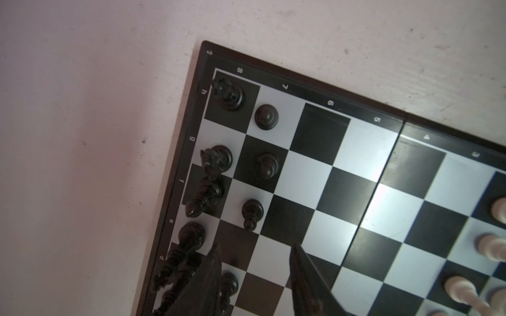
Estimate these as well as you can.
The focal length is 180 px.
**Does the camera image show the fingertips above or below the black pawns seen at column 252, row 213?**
below

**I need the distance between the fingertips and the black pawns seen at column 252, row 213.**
1.3 inches

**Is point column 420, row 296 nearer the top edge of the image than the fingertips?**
no

